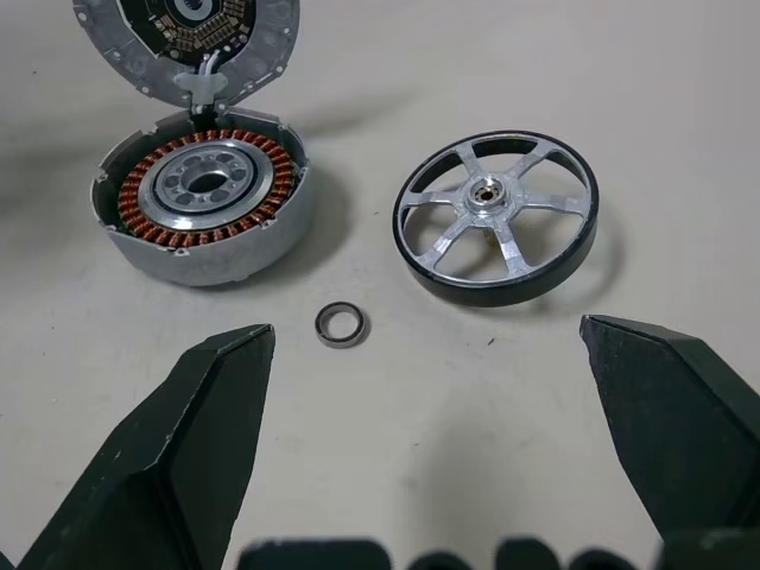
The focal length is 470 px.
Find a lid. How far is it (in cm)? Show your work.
Position in the image: (191, 54)
Opposite edges: (102, 55), (290, 55)
Span in the image = 290 - 102 = 188 px
Actual span ≈ 8.0 cm
Depth = focal length · actual span / span in the image = 470 · 8.0 / 188 = 20.0 cm
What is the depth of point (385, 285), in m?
0.20
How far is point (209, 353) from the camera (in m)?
0.08
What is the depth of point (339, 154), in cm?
24.6
